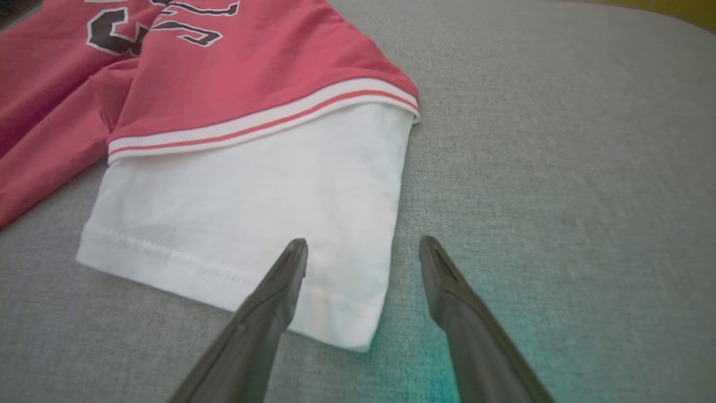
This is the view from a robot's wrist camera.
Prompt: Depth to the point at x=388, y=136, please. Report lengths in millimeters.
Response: The point at x=388, y=136 lies at roughly 141 millimeters from the camera.

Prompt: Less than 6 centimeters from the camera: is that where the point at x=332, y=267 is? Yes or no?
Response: no

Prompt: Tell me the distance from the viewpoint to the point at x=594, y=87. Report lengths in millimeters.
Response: From where the picture was taken, the point at x=594, y=87 is about 173 millimeters away.

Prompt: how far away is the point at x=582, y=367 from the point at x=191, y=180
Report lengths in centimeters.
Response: distance from the point at x=191, y=180 to the point at x=582, y=367 is roughly 19 centimeters

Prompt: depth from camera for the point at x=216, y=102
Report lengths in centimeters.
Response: The point at x=216, y=102 has a depth from the camera of 16 centimeters.

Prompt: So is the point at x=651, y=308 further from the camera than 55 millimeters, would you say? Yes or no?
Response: yes

